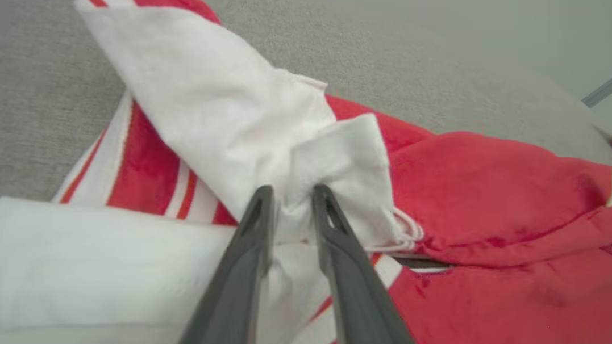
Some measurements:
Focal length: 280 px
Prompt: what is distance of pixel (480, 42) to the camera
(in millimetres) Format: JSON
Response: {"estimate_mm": 771}

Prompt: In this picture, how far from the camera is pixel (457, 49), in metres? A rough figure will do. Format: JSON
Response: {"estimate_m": 0.37}

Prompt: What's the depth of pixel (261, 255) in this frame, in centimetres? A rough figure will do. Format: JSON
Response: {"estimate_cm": 7}

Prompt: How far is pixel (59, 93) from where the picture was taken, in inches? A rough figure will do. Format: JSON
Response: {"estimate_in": 5}

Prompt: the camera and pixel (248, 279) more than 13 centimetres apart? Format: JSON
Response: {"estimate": false}

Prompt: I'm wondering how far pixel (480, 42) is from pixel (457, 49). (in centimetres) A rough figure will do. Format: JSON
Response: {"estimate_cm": 53}

